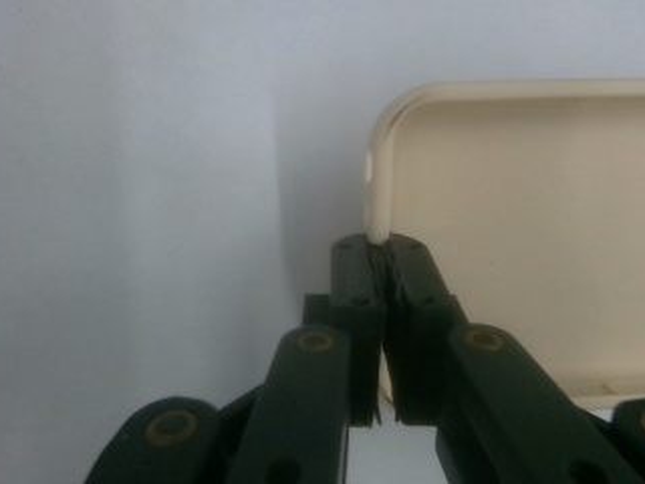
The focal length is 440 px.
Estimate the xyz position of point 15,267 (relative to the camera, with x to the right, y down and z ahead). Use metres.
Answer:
(-0.077, 0.006, 0.111)

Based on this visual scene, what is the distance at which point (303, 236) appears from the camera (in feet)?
0.43

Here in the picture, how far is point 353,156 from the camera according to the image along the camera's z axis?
0.448ft

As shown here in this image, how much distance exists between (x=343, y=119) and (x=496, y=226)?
0.188ft

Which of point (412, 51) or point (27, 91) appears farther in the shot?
point (412, 51)

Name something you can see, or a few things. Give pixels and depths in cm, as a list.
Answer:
- cream phone case [575, 232]: 11.2 cm

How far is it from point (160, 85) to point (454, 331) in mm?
100

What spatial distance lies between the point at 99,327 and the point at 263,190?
0.06 m

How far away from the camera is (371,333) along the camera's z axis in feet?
0.24

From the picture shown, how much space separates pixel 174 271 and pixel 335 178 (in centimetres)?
5.4

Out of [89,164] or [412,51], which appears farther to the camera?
[412,51]

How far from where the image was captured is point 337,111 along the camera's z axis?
13.5 cm

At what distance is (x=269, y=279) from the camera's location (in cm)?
13.0

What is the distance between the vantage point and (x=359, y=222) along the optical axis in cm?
13.7

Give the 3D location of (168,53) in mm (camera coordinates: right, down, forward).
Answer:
(-42, -51, 120)

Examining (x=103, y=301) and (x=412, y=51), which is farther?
(x=412, y=51)

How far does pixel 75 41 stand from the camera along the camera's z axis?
11.3 centimetres

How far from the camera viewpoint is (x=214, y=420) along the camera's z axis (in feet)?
0.18
